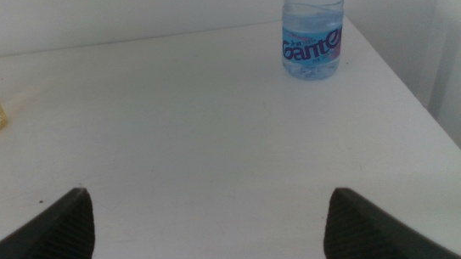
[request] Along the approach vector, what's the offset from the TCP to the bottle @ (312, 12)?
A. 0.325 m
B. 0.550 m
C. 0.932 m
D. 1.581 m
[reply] A
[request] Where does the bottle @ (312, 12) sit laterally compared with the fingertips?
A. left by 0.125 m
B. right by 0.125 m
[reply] B
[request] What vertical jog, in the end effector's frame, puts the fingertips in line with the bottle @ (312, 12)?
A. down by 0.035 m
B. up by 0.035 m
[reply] B
